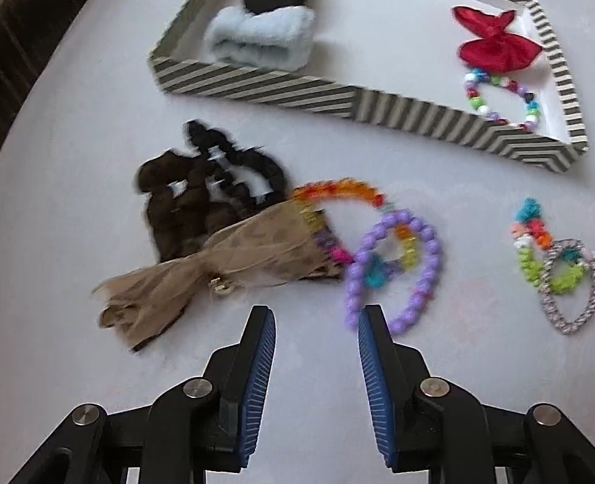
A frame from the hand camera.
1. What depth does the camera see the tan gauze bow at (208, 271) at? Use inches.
7.6 in
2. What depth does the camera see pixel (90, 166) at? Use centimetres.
23.9 cm
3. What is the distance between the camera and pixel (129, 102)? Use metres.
0.259 m
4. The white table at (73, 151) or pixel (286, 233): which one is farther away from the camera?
The white table at (73, 151)
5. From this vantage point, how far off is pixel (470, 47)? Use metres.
0.270 m
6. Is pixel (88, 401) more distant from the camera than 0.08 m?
Yes
